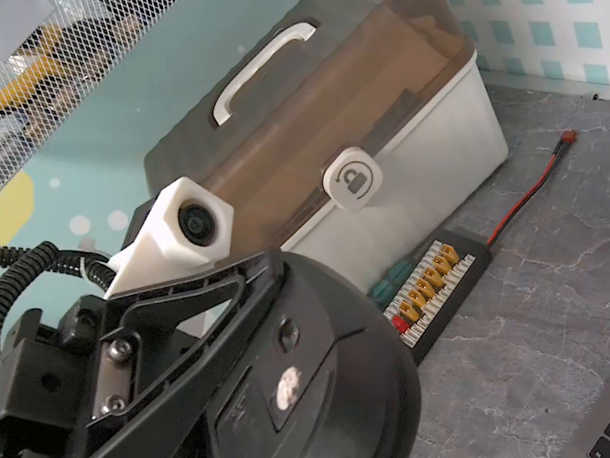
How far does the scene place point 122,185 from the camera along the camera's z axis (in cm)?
60.6

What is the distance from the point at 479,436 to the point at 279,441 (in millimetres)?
331

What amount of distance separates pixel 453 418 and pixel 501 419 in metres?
0.04

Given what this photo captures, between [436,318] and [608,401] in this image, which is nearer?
[608,401]

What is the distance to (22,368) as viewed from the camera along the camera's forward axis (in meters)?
0.17

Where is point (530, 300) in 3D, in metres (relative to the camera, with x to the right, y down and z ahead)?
(0.206, 0.060, 0.430)

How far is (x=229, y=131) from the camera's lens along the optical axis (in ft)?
1.60

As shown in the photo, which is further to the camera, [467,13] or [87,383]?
[467,13]

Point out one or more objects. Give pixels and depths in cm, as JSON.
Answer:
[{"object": "mouse", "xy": [318, 420], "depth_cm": 10.4}]

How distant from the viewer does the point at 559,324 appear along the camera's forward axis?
39.9cm

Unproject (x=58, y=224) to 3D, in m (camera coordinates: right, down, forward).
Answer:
(-0.256, 0.000, 0.588)

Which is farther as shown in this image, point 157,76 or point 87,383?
point 157,76

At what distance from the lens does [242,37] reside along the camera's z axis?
624 millimetres

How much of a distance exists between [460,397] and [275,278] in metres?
0.33

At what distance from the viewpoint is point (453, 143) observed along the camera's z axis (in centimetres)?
50.3

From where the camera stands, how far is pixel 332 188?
0.46 m

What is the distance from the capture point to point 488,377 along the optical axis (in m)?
0.41

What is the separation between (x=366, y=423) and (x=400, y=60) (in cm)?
40.1
